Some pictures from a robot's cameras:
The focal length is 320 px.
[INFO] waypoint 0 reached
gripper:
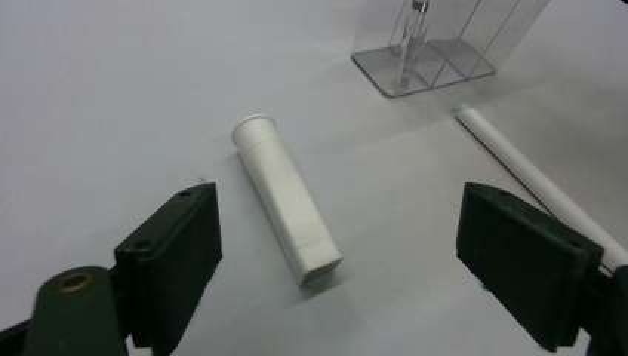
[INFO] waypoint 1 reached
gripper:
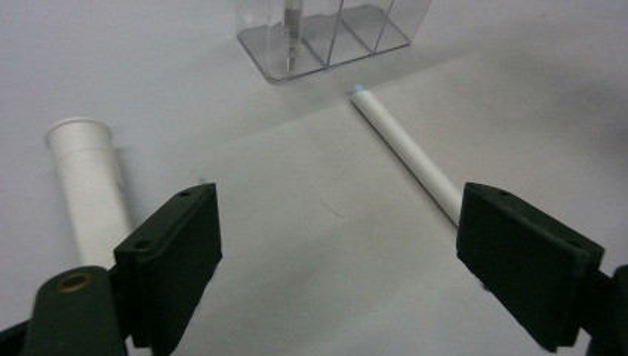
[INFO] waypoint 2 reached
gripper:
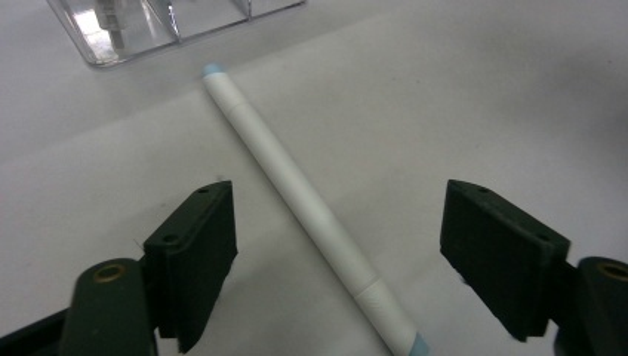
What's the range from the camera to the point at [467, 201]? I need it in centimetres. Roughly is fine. 8
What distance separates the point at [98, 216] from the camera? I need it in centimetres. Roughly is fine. 12
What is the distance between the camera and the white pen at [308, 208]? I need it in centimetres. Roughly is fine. 13
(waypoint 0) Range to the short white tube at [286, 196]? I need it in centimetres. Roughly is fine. 15
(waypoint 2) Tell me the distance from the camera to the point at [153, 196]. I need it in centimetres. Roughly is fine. 13
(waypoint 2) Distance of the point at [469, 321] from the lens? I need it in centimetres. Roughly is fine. 13
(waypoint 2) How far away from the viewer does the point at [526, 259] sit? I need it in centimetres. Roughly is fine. 7
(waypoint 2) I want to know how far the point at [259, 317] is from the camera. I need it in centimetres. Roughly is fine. 12
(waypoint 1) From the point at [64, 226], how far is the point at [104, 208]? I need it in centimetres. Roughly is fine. 3
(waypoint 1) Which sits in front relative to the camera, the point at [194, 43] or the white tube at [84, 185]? white tube at [84, 185]
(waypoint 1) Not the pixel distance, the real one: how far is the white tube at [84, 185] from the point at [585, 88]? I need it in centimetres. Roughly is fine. 35
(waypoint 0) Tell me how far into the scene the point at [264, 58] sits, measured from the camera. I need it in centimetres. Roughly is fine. 25
